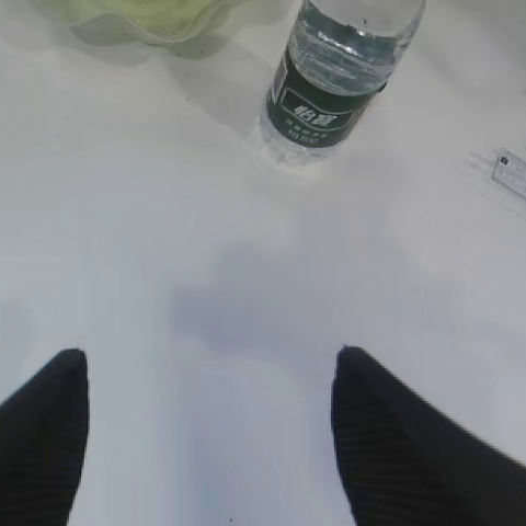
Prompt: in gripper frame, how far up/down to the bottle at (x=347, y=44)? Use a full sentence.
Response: The gripper's vertical error to the bottle at (x=347, y=44), expressed in its own frame, is 0.069 m up.

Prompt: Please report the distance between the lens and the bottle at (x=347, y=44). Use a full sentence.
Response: The distance between the lens and the bottle at (x=347, y=44) is 0.265 m.

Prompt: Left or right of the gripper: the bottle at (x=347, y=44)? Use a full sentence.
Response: Horizontally, the bottle at (x=347, y=44) is offset from the gripper to the right.

